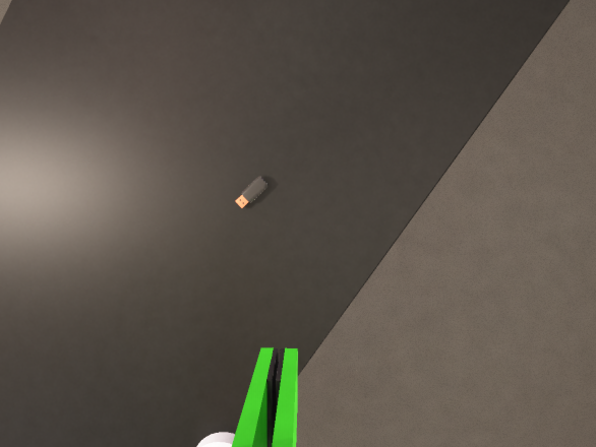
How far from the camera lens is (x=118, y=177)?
0.409 m

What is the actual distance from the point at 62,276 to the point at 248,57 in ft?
1.212

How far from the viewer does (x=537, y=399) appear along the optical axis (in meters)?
1.087

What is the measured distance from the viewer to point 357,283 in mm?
397

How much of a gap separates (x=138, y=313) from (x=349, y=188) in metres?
0.316

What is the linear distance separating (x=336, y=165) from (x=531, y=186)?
93.9 cm

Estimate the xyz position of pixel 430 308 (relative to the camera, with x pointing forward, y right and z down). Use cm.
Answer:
(108.5, 44.7, 28.6)

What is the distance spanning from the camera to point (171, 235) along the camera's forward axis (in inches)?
16.19

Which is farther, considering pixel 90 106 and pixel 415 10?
pixel 90 106

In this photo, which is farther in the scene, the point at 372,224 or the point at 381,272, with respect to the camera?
the point at 381,272

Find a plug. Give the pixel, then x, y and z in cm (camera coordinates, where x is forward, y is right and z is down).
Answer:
(252, 191), at (38.6, -5.4, -3.8)

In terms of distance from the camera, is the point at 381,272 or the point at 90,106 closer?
the point at 90,106

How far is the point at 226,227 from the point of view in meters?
0.404

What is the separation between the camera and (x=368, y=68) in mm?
368

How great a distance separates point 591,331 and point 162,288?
132.2cm

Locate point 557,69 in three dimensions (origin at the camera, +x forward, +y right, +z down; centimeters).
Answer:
(97.1, 79.2, -46.9)

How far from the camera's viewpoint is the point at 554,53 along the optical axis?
0.967 metres

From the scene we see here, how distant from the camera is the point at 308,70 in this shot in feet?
1.228
